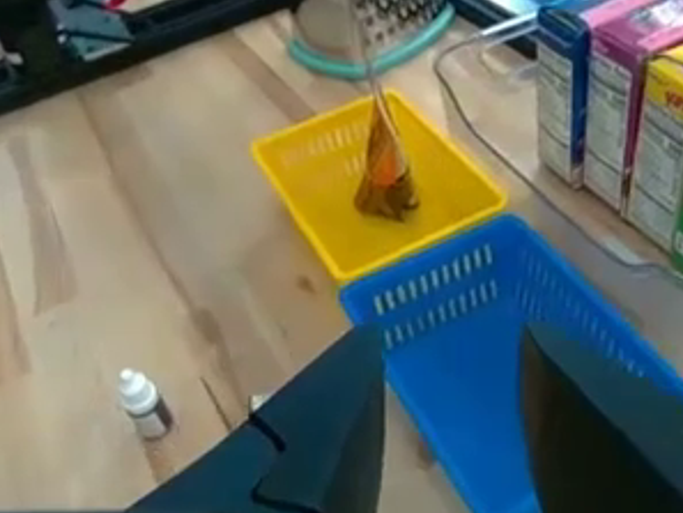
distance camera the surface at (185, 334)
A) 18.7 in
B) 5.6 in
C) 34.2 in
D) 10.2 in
A)
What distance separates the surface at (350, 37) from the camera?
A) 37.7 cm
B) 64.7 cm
B)
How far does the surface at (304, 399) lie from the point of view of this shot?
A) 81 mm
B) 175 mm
A)
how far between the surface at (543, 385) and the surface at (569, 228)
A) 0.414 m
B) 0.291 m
A)
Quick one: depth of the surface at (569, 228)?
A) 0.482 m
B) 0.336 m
A)
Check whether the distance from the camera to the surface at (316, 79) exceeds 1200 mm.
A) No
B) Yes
A)
